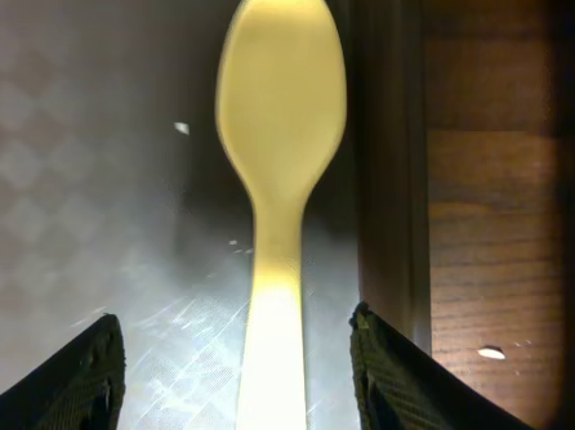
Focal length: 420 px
Question: Relative to the hand, does the smooth pale yellow plastic spoon at (280, 88) fall on the left or right?
Answer: right

Question: how much further forward from fingertips to the smooth pale yellow plastic spoon at (280, 88)
Give it in millimeters.
Answer: 37

Question: Quick one: in the hand's frame, is the smooth pale yellow plastic spoon at (280, 88) up or down from the tool line, and how far (millimeters)? Use signs: + is down.
Answer: -52

